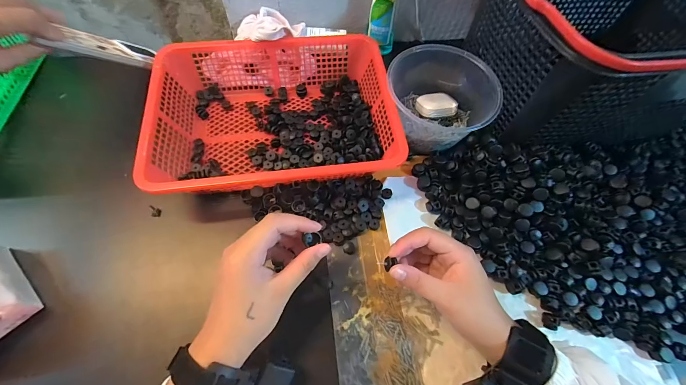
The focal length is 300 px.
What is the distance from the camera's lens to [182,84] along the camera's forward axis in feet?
1.40

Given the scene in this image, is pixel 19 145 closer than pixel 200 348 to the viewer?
No

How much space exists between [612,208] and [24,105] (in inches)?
32.51

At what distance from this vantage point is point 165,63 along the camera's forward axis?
40.1 centimetres

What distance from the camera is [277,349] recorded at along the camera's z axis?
12.19 inches

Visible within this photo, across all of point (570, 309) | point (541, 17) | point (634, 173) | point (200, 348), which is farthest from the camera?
point (634, 173)

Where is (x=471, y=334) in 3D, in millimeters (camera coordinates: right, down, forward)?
(115, 127, 265)

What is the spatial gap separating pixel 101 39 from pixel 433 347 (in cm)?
57.1

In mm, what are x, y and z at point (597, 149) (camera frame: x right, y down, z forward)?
(342, -58, 400)

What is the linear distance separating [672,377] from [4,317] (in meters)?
0.68

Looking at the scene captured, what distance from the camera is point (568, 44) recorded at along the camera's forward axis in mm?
275

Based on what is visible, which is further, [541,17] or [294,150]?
[294,150]

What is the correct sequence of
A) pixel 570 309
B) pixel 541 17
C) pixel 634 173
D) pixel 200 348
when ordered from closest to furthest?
1. pixel 200 348
2. pixel 541 17
3. pixel 570 309
4. pixel 634 173

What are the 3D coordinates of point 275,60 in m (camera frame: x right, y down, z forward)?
(-0.098, -0.193, 0.436)

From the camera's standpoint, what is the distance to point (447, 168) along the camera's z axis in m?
0.39

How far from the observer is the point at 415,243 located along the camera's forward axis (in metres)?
0.28

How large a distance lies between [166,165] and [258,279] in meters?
0.21

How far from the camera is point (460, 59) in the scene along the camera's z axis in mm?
417

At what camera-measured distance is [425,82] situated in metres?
0.45

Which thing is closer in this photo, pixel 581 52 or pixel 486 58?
pixel 581 52

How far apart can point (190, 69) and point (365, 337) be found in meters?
0.42

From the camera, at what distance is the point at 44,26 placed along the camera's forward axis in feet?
1.01

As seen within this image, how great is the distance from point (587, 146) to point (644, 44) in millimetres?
250
